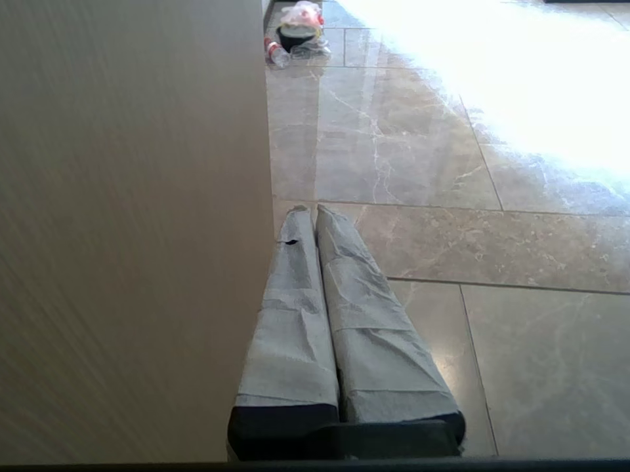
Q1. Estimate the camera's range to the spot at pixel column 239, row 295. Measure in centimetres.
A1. 54

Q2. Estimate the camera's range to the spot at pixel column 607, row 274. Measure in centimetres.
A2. 100

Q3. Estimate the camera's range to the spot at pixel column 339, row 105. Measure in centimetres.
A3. 151

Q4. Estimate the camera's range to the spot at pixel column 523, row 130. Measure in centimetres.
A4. 142

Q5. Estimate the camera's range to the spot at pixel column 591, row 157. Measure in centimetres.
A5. 132

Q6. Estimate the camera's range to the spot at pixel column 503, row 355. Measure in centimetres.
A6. 84

